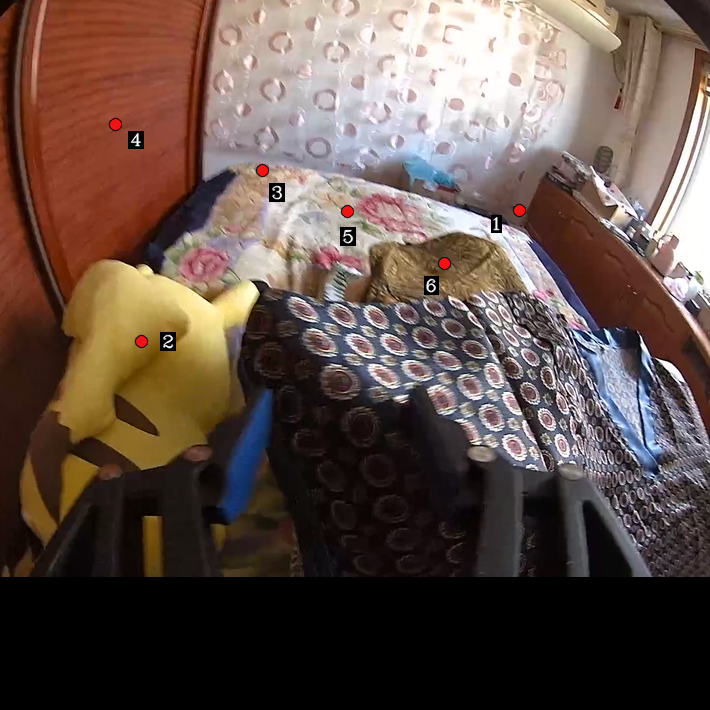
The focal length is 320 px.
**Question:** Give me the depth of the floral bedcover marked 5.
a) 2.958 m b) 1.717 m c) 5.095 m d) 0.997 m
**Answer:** d)

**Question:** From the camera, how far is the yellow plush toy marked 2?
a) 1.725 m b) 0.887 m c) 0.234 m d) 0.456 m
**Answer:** c)

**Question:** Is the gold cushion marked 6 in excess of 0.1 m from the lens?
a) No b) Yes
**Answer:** b)

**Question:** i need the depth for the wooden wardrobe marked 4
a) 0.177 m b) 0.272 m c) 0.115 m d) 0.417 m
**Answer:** d)

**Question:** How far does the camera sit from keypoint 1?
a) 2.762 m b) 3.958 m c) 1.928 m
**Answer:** c)

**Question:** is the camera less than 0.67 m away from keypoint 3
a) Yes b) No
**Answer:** b)

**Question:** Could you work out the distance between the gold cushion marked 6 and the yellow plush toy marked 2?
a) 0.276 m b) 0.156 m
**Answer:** a)

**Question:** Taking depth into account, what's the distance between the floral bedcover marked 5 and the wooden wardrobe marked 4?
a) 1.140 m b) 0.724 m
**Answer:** b)

